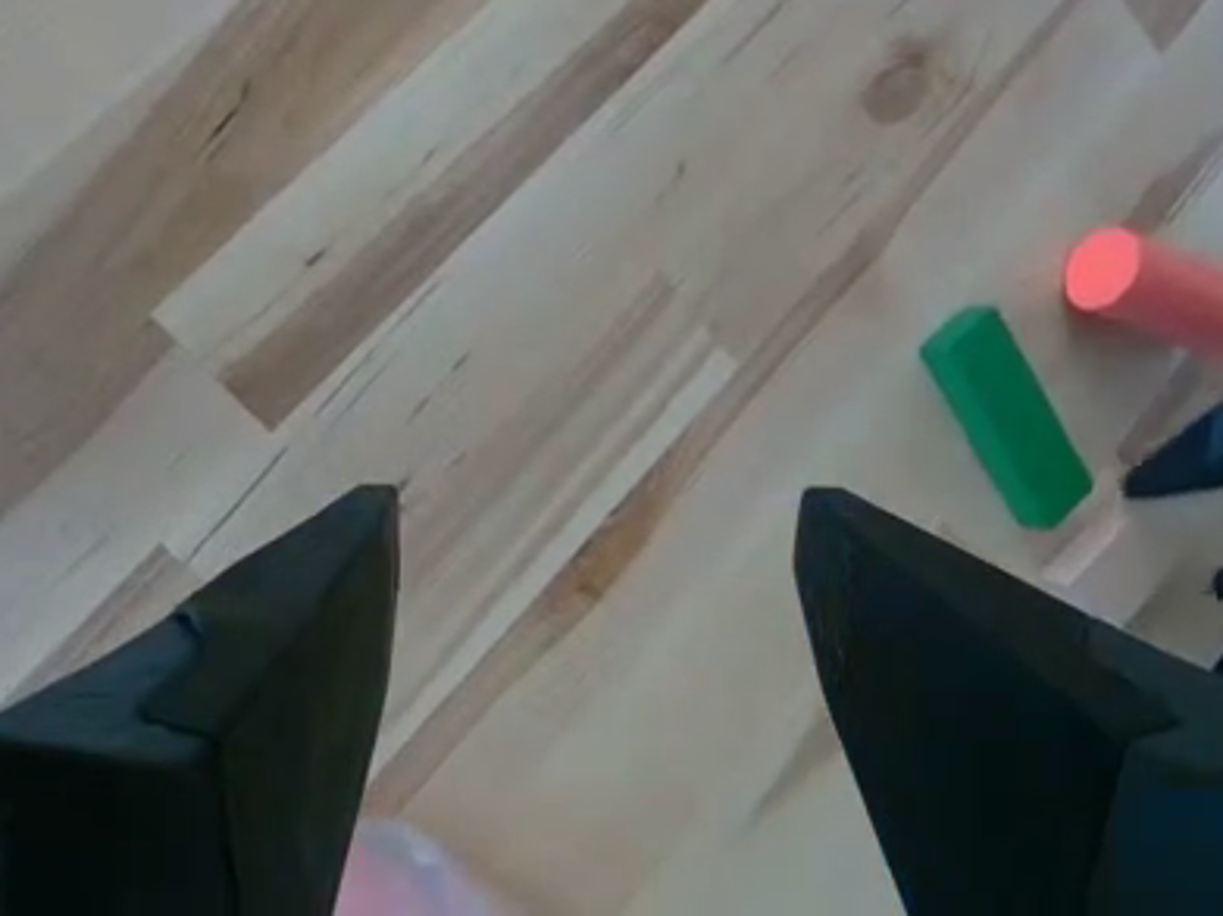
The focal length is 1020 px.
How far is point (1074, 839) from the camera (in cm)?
6.4
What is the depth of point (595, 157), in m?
0.304
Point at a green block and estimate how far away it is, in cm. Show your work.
Position in the image: (1027, 451)
Endpoints: (951, 317), (1063, 516)
Size in the image = √((1063 − 951)² + (516 − 317)²) = 228 px
True size ≈ 8.0 cm
Distance = focal length × true size ÷ size in the image = 1020 × 8.0 ÷ 228 = 35.8 cm
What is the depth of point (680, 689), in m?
0.313
